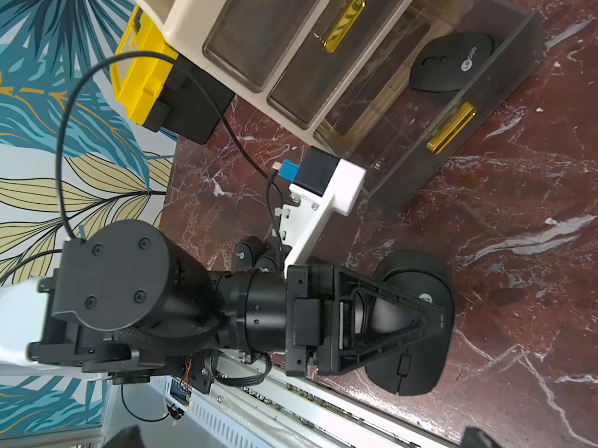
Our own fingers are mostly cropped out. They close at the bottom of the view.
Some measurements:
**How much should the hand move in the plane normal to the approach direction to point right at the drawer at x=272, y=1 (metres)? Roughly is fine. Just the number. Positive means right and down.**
-0.02, -0.15

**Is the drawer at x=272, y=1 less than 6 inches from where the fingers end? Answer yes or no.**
no

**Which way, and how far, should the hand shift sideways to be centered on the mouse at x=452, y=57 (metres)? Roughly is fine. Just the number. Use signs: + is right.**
0.15

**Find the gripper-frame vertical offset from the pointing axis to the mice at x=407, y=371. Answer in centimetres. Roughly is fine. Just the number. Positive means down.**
8

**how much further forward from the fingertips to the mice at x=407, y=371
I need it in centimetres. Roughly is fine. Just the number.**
11

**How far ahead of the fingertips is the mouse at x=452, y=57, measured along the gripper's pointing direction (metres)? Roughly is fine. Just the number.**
0.31

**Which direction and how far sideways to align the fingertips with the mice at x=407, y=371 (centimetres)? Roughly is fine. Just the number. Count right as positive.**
8

